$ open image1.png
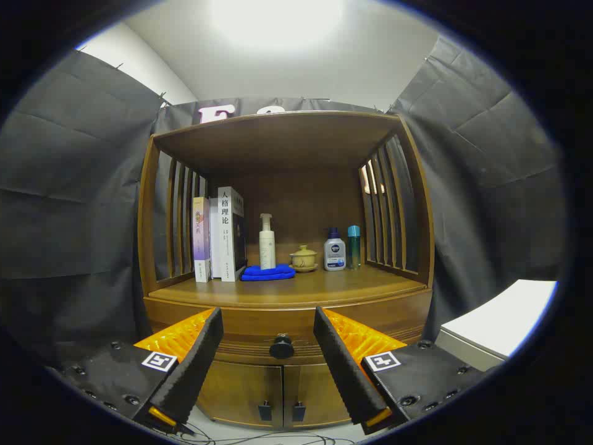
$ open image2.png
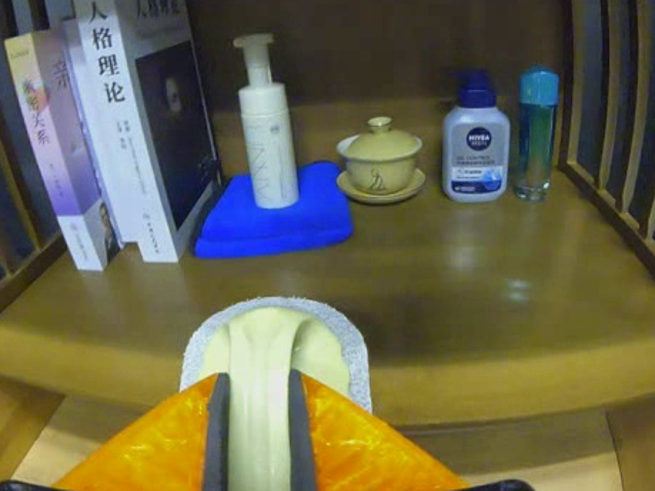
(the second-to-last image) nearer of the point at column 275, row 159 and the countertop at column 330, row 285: countertop at column 330, row 285
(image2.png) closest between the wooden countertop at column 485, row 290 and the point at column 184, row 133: wooden countertop at column 485, row 290
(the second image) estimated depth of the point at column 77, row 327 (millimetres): 308
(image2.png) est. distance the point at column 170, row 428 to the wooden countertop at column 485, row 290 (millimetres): 262
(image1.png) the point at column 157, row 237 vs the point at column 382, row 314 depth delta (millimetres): 528
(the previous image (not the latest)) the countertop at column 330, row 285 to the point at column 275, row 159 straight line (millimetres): 411
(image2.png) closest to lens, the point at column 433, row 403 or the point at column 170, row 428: point at column 170, row 428
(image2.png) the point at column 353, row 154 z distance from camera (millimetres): 418
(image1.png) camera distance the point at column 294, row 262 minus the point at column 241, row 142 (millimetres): 131
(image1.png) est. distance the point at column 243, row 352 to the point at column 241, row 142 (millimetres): 491
